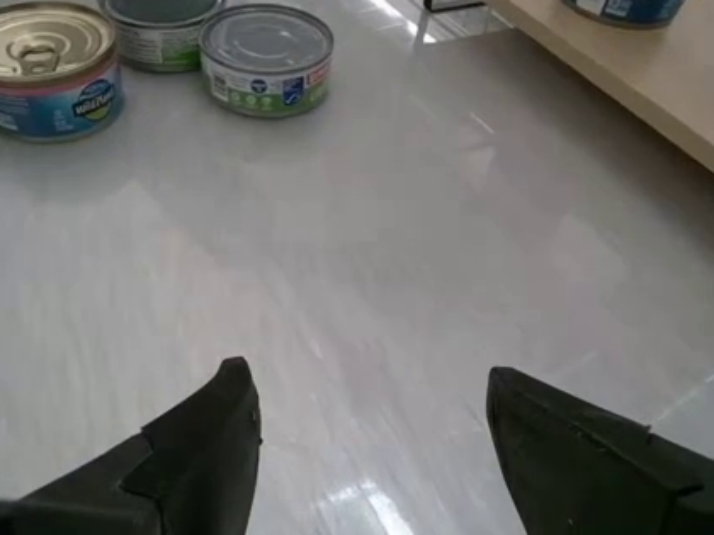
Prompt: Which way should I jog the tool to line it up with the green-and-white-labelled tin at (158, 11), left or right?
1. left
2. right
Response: 1

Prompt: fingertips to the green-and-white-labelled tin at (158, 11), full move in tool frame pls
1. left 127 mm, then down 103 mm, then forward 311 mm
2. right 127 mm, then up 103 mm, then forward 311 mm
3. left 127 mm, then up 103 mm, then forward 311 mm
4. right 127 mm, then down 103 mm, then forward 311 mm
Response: 3

